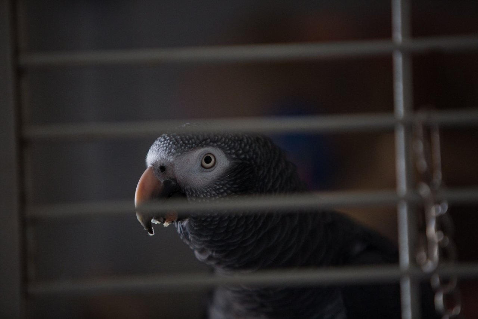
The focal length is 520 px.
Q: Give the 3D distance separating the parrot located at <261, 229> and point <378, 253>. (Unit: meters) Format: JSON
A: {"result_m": 0.091}
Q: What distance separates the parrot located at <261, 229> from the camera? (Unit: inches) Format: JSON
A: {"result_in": 11.5}
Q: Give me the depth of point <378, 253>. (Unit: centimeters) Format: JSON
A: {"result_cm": 33.5}
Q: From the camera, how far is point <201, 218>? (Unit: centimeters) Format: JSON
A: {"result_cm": 28.5}
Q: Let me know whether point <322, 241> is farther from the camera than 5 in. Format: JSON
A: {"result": true}
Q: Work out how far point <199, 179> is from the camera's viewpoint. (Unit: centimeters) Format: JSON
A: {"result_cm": 28.3}
